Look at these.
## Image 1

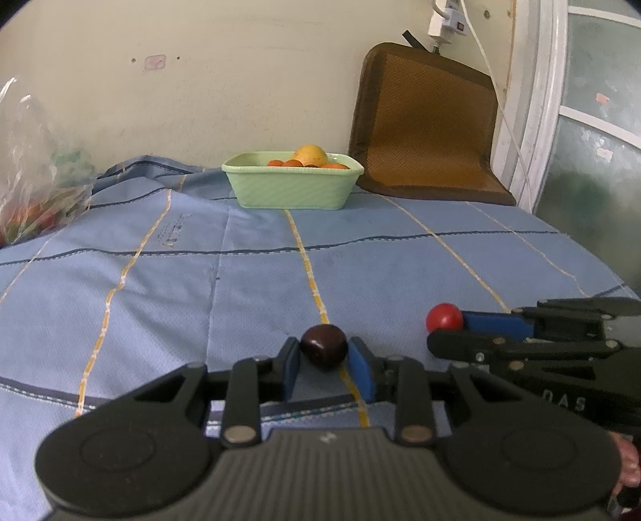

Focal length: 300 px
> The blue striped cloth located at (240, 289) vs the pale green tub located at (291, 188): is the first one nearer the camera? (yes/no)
Yes
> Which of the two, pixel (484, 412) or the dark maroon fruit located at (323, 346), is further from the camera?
The dark maroon fruit located at (323, 346)
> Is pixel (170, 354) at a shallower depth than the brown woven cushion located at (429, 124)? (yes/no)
Yes
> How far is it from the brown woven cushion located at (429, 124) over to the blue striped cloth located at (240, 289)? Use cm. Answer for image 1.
~51.6 centimeters
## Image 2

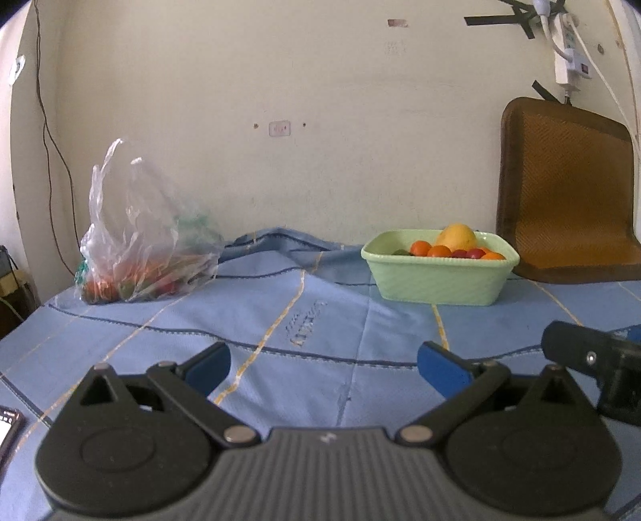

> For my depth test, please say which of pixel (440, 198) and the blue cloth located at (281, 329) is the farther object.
Pixel (440, 198)
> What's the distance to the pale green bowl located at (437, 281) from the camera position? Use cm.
~28.8 centimeters
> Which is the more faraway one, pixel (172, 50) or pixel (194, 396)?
Pixel (172, 50)
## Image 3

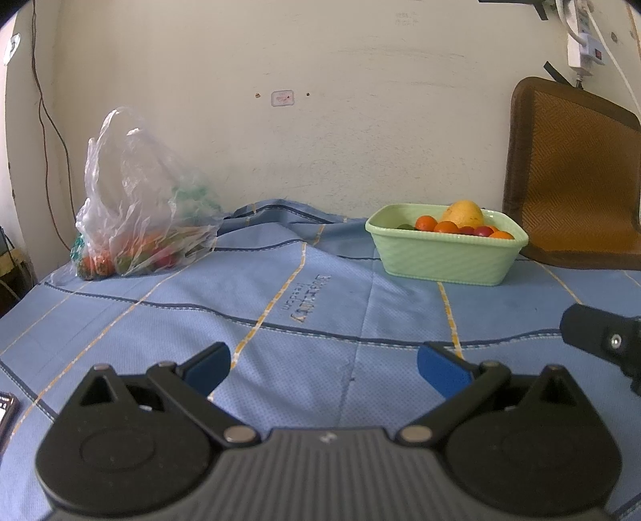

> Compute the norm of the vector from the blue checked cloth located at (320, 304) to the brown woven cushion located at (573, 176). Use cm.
~47.7 centimeters
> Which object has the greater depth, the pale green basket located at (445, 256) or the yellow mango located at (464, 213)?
The yellow mango
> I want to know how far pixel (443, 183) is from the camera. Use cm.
~42.9 centimeters
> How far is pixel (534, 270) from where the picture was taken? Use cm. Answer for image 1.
~29.1 centimeters
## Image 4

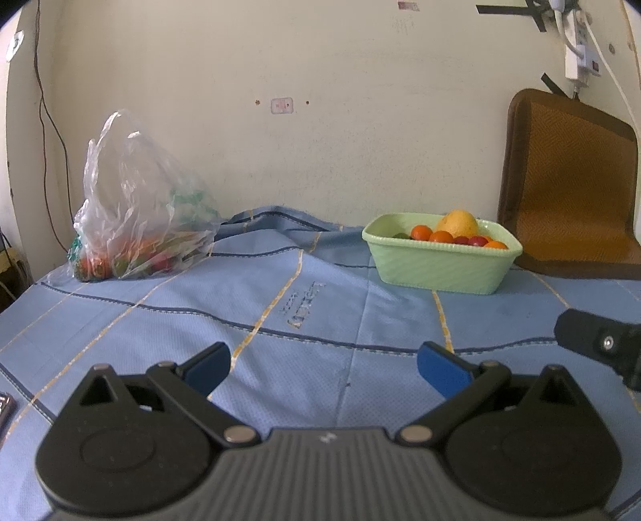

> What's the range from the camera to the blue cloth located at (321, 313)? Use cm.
~26.9 centimeters
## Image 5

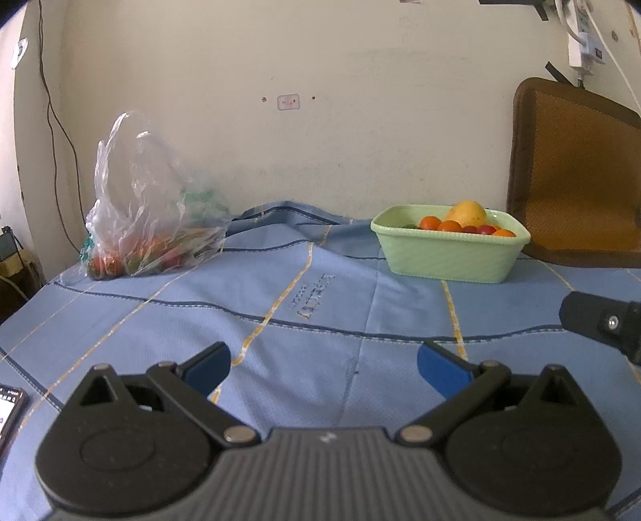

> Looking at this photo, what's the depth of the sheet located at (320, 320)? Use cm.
~24.9 centimeters
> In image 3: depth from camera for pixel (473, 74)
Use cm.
~33.7 centimeters
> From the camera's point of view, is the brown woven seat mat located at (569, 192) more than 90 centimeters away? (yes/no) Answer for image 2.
No
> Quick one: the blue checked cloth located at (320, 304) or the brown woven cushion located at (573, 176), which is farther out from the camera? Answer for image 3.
The brown woven cushion
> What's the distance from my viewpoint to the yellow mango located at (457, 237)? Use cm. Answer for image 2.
~35.8 centimeters
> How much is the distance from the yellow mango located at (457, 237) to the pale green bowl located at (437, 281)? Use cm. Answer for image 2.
~10.5 centimeters
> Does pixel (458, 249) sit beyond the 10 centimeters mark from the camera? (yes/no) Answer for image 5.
Yes
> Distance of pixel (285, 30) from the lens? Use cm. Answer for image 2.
~35.7 centimeters
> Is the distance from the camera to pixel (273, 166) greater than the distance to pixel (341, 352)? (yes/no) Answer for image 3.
Yes
